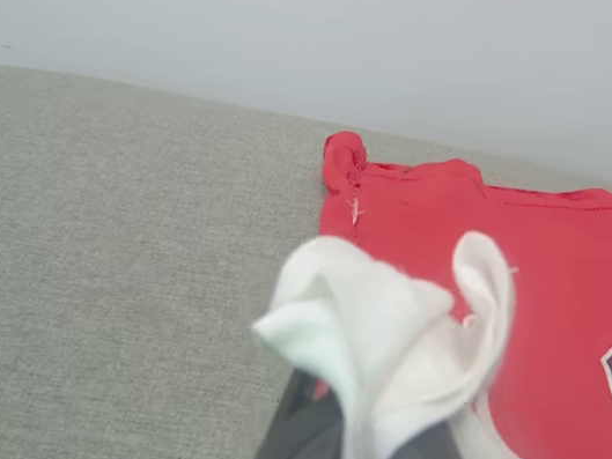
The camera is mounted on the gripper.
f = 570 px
camera depth of pixel column 17, row 213:
306 mm
camera depth of the wall seen at column 575, row 1:
529 mm
direct distance pixel column 17, row 213–the wall seen at column 575, row 1:
506 mm
distance pixel column 296, row 21 to pixel column 90, row 378:
452 mm
depth at pixel column 90, row 378:
227 mm
